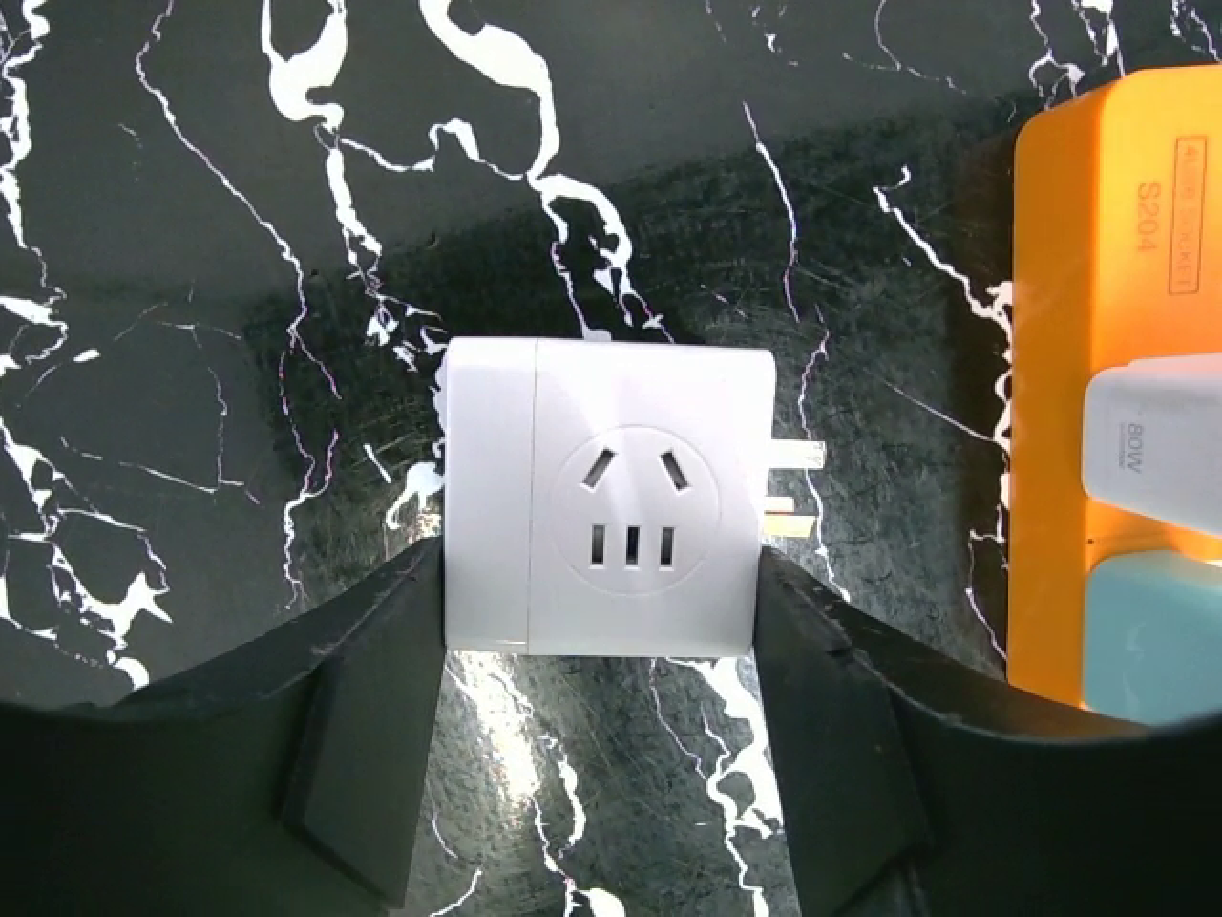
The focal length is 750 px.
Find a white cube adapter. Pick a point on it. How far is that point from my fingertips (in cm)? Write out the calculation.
Where the fingertips would meet: pixel (604, 562), depth ≈ 14.9 cm
White cube adapter: pixel (608, 463), depth ≈ 13.3 cm
Forward = object depth - fingertip depth = 13.3 - 14.9 = -1.6 cm
Right of the fingertips ≈ 0.1 cm
Down from the fingertips ≈ -2.0 cm
Distance = √(forward² + right² + down²) = √((-1.6)² + 0.1² + (-2.0)²) = 2.6 cm
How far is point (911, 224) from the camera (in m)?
0.188
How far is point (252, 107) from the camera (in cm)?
17.3
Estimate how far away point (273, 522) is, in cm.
19.0
